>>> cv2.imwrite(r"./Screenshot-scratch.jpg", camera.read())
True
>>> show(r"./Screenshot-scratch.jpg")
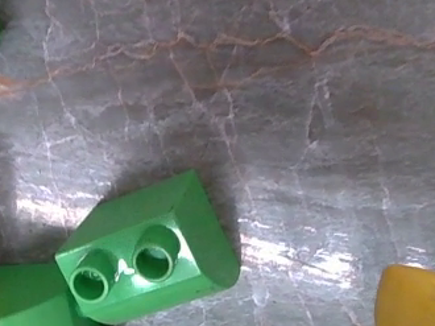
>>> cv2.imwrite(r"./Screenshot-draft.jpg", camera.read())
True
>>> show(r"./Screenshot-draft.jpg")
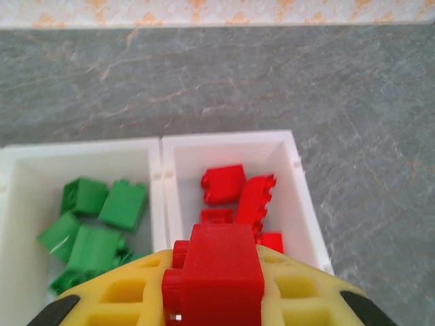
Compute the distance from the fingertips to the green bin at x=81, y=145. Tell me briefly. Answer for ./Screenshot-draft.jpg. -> Looks like 169 mm.
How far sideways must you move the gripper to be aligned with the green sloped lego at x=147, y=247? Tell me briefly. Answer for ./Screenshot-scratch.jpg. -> Just about 8 mm left.
